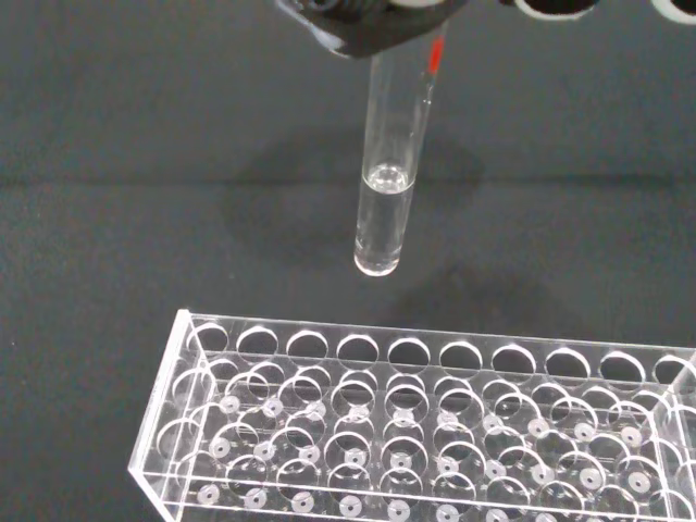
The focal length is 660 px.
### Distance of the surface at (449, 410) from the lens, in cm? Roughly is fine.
34 centimeters.

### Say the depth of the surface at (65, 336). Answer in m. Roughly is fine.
0.39 meters.

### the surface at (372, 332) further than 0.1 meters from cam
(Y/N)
Y.

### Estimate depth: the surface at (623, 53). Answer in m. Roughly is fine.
0.56 meters.

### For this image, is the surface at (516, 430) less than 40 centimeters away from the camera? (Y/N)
Y.

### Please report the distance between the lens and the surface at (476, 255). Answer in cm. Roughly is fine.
43 centimeters.

